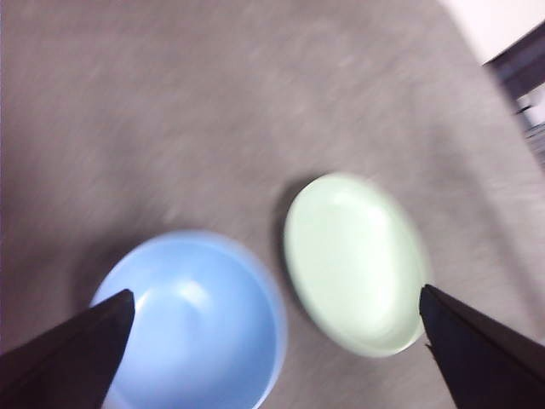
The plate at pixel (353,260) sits 44 centimetres from the camera.
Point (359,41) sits 65 centimetres from the camera.
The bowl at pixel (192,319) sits 32 centimetres from the camera.
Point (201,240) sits 31 centimetres from the camera.
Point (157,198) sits 35 centimetres from the camera.
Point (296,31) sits 56 centimetres from the camera.
